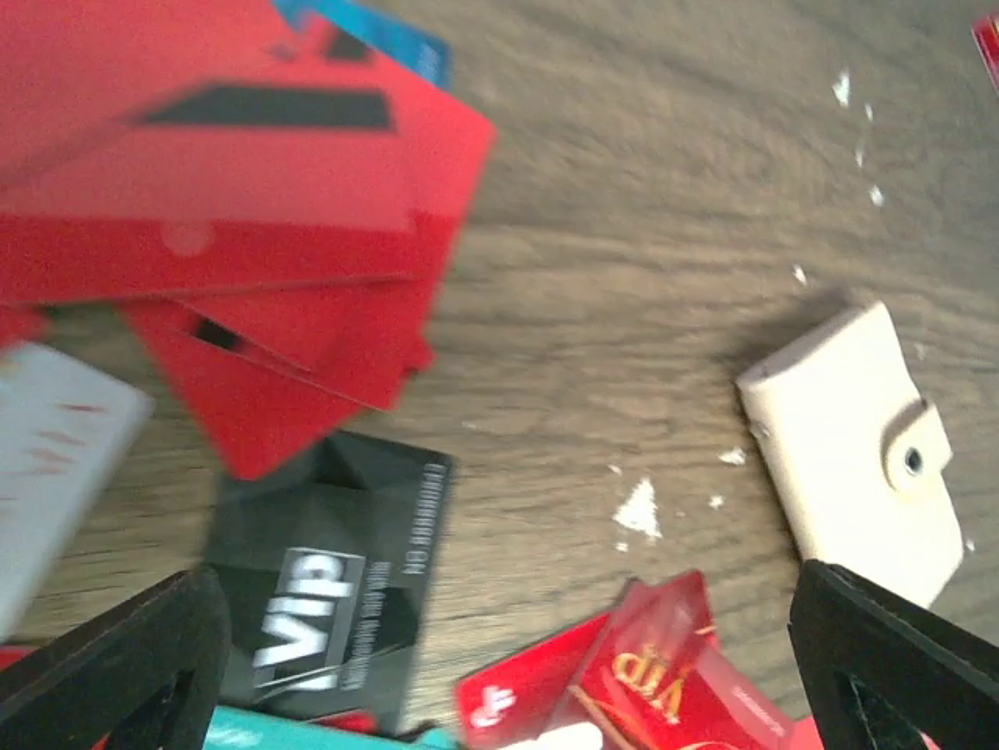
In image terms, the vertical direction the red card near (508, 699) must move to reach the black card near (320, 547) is up.
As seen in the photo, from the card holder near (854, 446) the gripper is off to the left.
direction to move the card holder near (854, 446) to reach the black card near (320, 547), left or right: left
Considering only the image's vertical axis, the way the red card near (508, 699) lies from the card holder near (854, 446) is down.
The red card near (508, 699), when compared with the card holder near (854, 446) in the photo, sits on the left.
